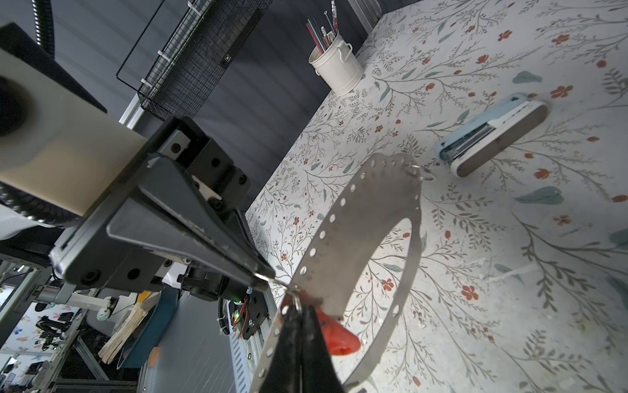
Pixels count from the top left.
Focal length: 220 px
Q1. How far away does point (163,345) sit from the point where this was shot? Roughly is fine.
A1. 0.69 metres.

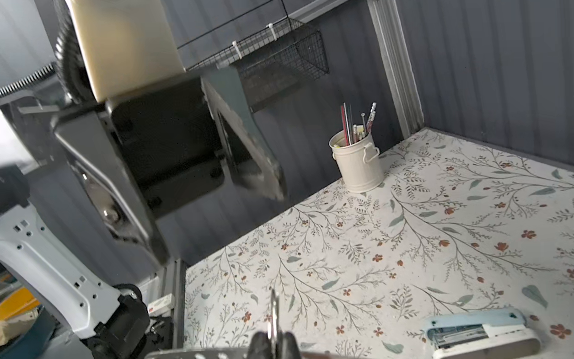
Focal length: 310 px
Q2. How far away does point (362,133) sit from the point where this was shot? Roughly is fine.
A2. 0.67 metres.

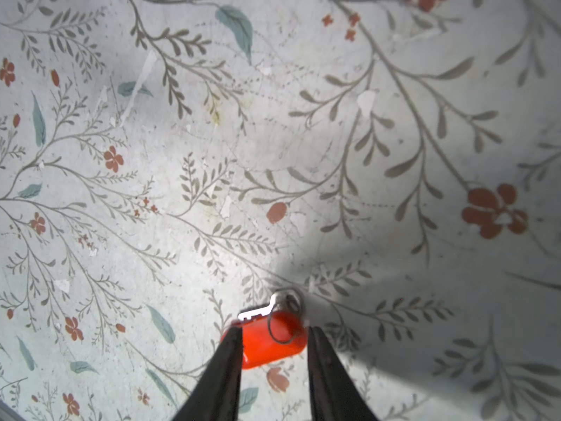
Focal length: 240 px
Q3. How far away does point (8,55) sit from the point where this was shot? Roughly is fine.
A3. 0.15 metres.

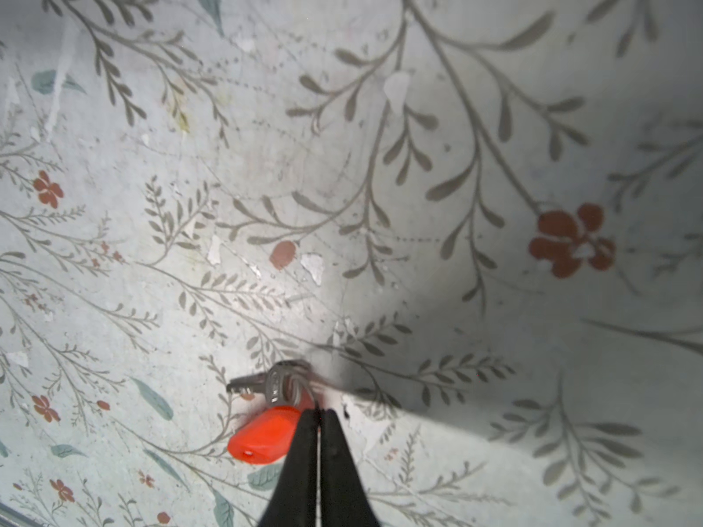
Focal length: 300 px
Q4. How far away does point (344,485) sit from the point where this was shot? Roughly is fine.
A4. 0.07 metres.

